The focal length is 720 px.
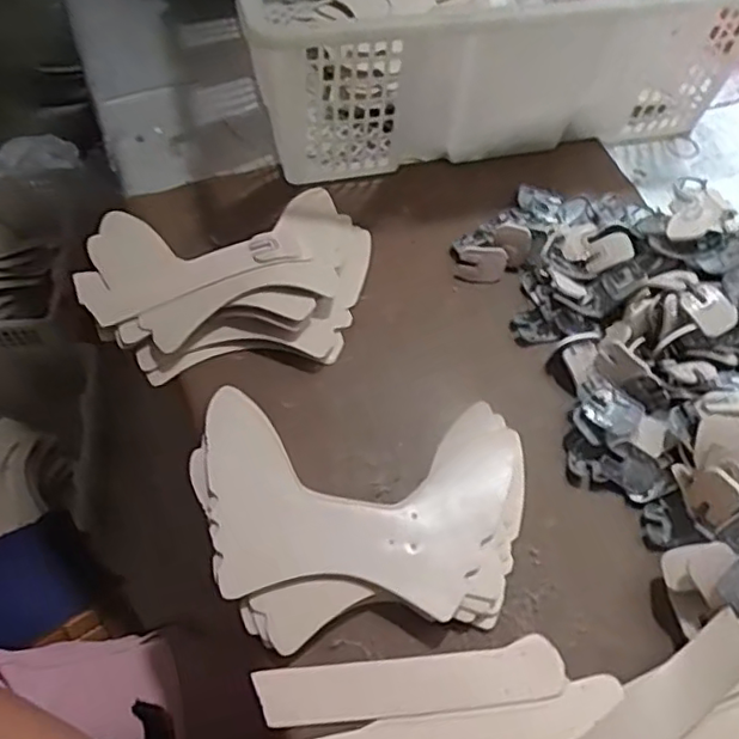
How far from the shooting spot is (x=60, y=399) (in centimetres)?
125.6

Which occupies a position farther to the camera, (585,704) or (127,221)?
(127,221)

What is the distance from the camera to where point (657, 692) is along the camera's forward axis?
0.42m

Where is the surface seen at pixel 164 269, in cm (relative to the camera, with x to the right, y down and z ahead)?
(-16.5, -8.1, 57.9)

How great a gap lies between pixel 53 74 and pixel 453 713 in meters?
1.41

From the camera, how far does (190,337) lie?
554 mm

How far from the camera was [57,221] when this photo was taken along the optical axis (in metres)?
1.38

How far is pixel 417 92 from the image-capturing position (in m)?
0.61

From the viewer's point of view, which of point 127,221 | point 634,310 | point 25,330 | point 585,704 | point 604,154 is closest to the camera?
point 585,704

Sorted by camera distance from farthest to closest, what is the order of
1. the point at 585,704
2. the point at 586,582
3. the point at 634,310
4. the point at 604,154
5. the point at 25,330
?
1. the point at 25,330
2. the point at 604,154
3. the point at 634,310
4. the point at 586,582
5. the point at 585,704

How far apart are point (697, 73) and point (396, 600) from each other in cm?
57.4

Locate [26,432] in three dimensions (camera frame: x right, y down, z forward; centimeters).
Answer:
(-59.0, 10.8, 123.6)

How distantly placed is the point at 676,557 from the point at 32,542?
2.039ft

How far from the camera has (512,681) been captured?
0.44 meters

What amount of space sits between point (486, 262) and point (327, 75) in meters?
0.20

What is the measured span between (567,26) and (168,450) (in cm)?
92.7

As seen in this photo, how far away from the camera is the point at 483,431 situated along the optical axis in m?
0.52

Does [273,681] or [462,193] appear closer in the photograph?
[273,681]

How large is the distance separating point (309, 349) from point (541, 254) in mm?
215

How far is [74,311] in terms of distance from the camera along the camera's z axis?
1.19 m

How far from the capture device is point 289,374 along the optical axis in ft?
1.83

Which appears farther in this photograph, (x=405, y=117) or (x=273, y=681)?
(x=405, y=117)

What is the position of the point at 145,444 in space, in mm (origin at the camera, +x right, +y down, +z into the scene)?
(-383, 128, 1227)
